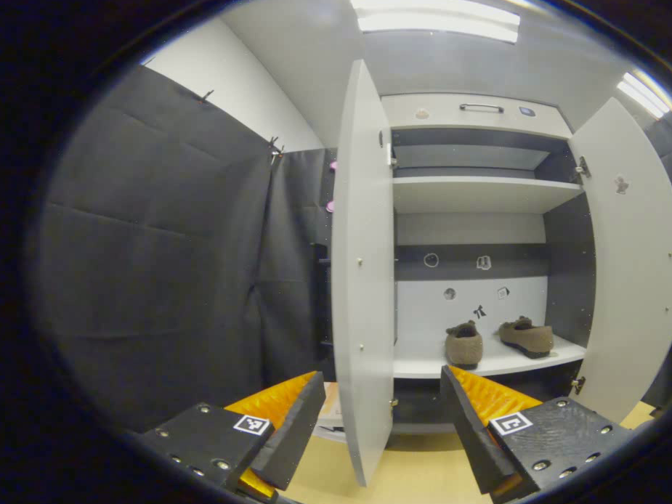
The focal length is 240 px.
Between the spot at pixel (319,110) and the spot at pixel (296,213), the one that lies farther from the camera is the spot at pixel (319,110).
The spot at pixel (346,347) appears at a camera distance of 20.9 centimetres.
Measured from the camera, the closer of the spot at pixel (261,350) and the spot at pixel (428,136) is the spot at pixel (428,136).
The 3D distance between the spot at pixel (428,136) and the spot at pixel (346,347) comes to 60.5 centimetres.
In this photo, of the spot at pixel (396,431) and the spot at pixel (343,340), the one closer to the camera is the spot at pixel (343,340).
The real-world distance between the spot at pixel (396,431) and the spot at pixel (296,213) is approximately 119.2 centimetres.
